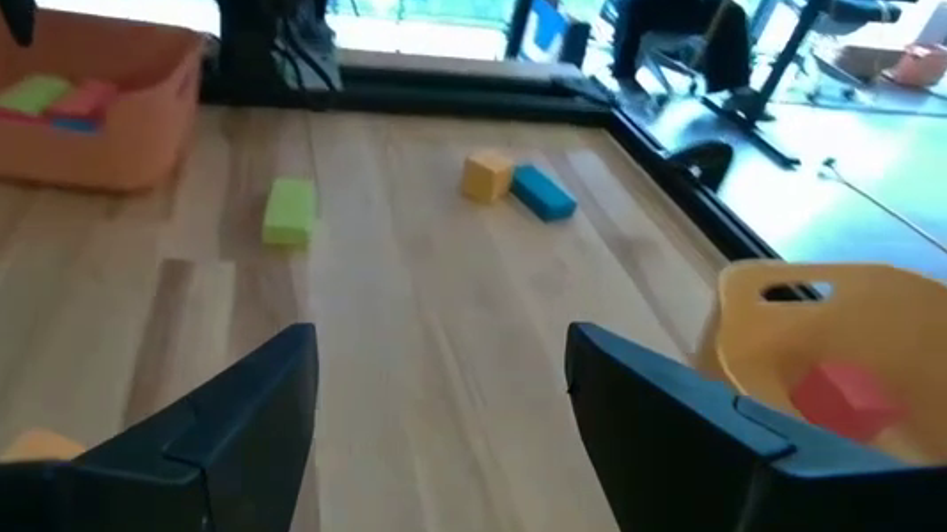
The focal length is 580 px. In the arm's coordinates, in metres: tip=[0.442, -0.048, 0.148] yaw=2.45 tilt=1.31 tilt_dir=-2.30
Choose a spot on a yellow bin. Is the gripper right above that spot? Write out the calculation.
Yellow bin: at (843, 353)
Spot straight below the gripper: below the image
Offset right in the image ≈ 0.259 m
Offset up in the image ≈ 0.151 m
Image right, in the arm's axes = (cos(yaw), sin(yaw)) = (cos(2.45), sin(2.45)) = (-0.770, 0.638)
Image up, in the arm's axes = (-sin(yaw), cos(yaw)) = (-0.638, -0.770)
Move = offset right × image right + offset up × image up = 0.259 × (-0.770, 0.638) + 0.151 × (-0.638, -0.770) = (-0.296, 0.049) m
Target = tip + move = (0.442, -0.048) + (-0.296, 0.049) = (0.146, 0.001) m
Distance to move = √((-0.296)² + 0.049²) = 0.300 m
Lined up (within 0.02 m)? 0.300 ≥ 0.02, so no
